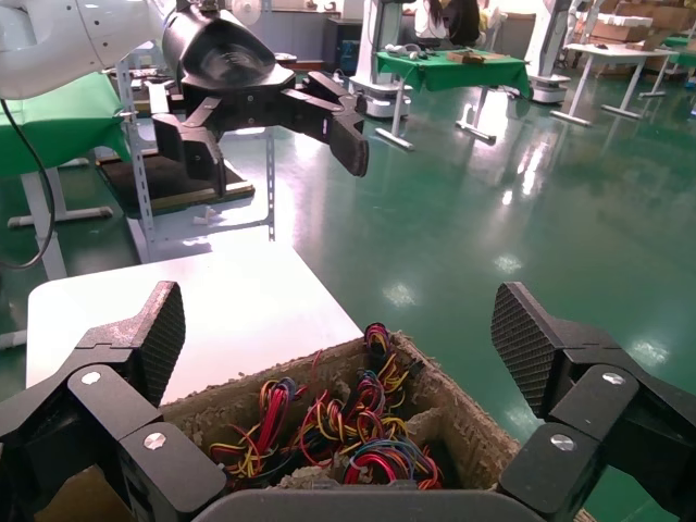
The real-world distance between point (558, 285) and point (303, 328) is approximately 1.81 m.
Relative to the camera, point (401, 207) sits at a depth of 2.93 m.
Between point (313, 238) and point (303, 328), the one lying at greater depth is point (313, 238).
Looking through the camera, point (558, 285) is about 2.36 m away.
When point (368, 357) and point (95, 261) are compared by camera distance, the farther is point (95, 261).
